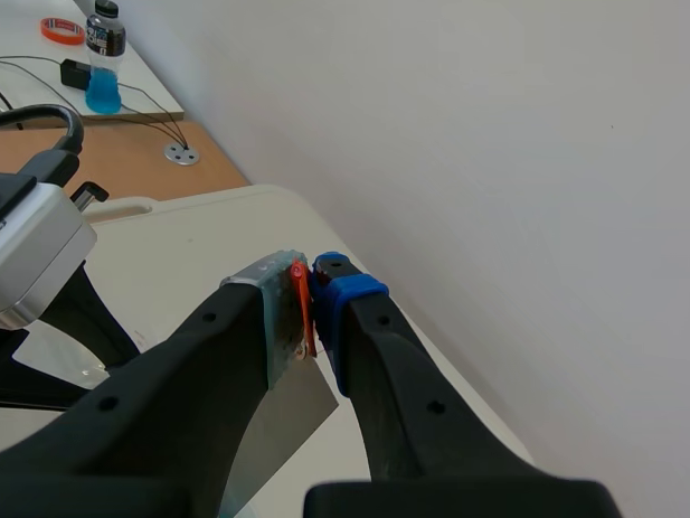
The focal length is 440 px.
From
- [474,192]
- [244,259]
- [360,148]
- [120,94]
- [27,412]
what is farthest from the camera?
[120,94]

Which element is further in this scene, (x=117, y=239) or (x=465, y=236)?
(x=465, y=236)

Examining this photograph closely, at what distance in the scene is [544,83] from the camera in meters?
0.52

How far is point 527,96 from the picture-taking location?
1.775 ft

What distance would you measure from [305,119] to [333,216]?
0.620 ft

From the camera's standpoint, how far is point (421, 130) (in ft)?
2.17

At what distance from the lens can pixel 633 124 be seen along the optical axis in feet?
1.55

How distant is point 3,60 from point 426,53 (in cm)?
91.1

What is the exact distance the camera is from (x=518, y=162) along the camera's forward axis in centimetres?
57.2

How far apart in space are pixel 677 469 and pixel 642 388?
0.358 ft

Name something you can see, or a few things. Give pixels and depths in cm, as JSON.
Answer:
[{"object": "bottle", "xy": [103, 58], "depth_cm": 88.7}]

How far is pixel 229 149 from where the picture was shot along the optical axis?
3.342ft

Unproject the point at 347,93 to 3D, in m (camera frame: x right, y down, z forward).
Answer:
(0.004, -0.280, 0.737)

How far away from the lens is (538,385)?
637 mm

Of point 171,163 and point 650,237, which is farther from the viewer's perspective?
point 171,163

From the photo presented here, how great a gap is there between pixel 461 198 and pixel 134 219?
17.36 inches

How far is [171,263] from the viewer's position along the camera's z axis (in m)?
0.50

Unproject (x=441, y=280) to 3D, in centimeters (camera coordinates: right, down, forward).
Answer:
(15.6, 3.4, 70.9)
